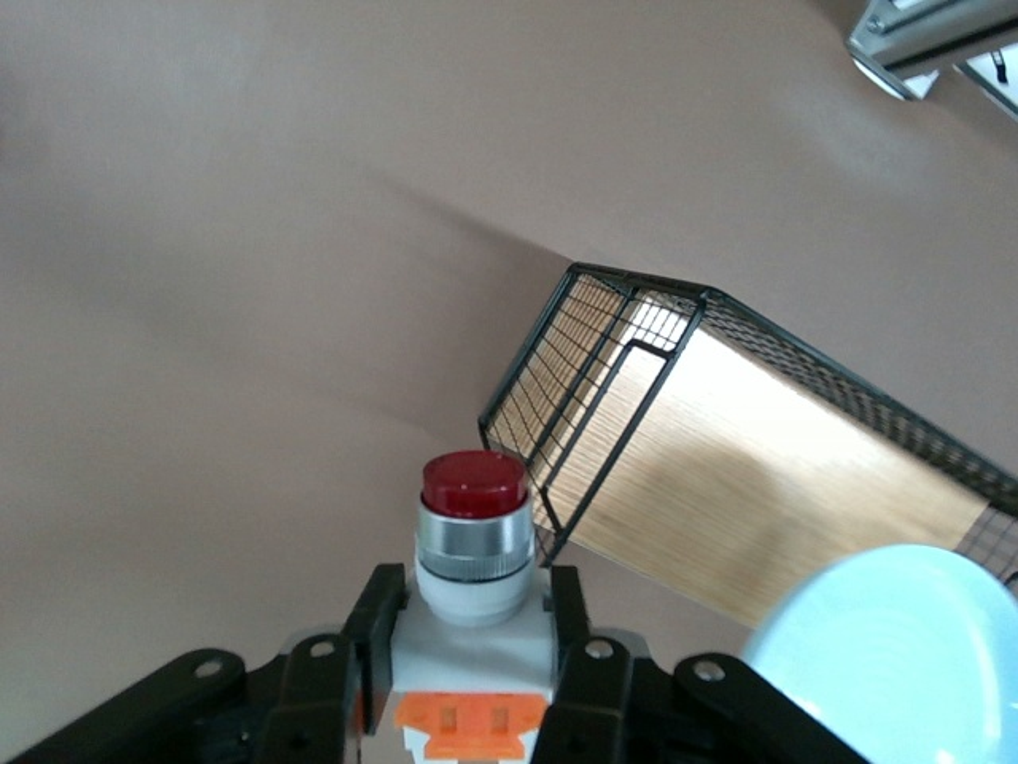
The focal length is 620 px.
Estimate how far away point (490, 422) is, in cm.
50.8
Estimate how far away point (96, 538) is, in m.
0.50
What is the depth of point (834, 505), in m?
0.40
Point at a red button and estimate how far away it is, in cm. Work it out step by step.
Pixel: (468, 484)
Opposite edges: (423, 485), (527, 485)
Apparent size = 527 − 423 = 104 px
Physical size ≈ 2.3 cm
Distance = focal length × physical size ÷ apparent size = 620 × 2.3 ÷ 104 = 13.7 cm
